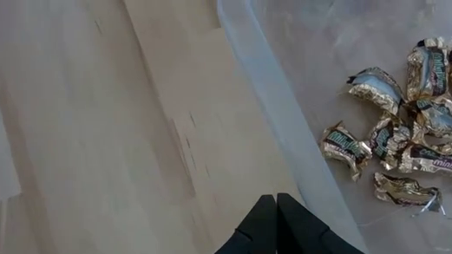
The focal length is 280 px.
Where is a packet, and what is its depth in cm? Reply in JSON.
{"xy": [341, 147], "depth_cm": 23.9}
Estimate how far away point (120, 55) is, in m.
0.260
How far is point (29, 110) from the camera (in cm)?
25.4
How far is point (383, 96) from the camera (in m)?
0.242
